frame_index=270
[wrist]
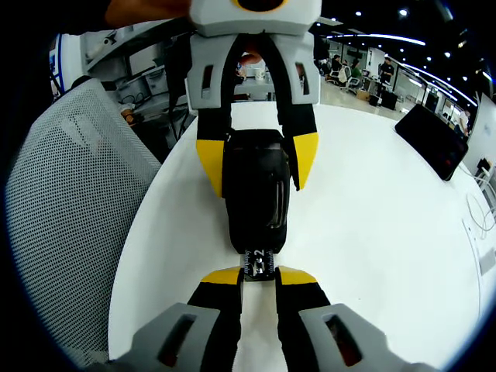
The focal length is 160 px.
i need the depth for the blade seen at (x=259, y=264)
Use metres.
0.12 m
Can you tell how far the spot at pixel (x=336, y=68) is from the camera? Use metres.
3.31 m
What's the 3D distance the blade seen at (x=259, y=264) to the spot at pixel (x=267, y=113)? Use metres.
0.33 m
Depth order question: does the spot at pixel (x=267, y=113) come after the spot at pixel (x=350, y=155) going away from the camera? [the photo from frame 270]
Yes
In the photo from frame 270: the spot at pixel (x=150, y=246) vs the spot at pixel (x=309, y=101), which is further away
The spot at pixel (x=150, y=246)
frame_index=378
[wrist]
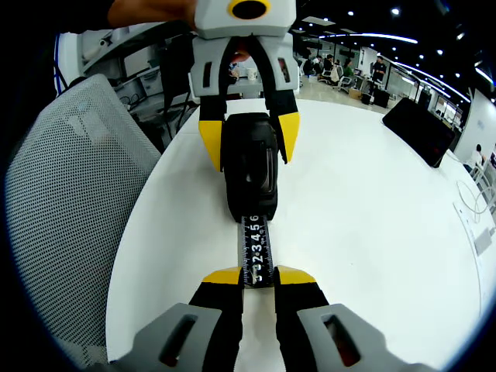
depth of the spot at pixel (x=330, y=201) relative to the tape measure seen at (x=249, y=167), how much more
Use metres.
0.05 m
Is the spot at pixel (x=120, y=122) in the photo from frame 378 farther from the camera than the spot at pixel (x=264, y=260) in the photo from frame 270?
Yes
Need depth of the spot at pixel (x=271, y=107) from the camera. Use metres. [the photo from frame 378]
0.13 m
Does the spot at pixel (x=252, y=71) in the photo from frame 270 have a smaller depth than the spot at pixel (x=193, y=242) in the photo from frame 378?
No
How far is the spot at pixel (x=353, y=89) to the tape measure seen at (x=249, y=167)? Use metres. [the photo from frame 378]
4.79 m
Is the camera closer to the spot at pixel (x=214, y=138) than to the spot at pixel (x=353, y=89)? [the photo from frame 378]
Yes
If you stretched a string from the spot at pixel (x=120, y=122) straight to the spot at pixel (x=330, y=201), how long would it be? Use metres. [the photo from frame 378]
0.32 m
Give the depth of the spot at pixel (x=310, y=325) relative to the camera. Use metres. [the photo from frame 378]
0.04 m
